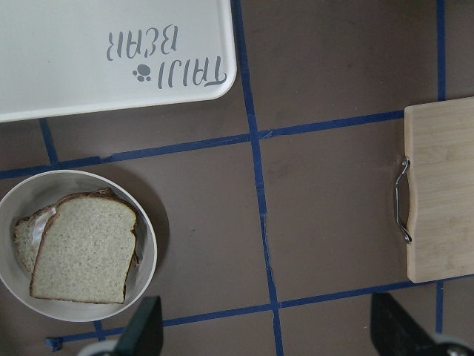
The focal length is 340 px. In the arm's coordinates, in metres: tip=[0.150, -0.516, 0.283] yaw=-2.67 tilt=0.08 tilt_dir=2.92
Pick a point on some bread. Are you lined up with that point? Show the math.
Bread: pixel (86, 252)
Where the gripper would land: (235, 188)
Gap right in the image ≈ -0.182 m
Gap up in the image ≈ -0.069 m
Image right, in the arm's axes = (cos(yaw), sin(yaw)) = (cos(-2.67), sin(-2.67)) = (-0.891, -0.454)
Image up, in the arm's axes = (-sin(yaw), cos(yaw)) = (0.454, -0.891)
Move = gap right × image right + gap up × image up = -0.182 × (-0.891, -0.454) + (-0.069) × (0.454, -0.891) = (0.131, 0.144) m
Goal = tip + move = (0.150, -0.516) + (0.131, 0.144) = (0.281, -0.372) m
Length of the move = √(0.131² + 0.144²) = 0.195 m
Lined up (within 0.02 m)? 0.195 ≥ 0.02, so no
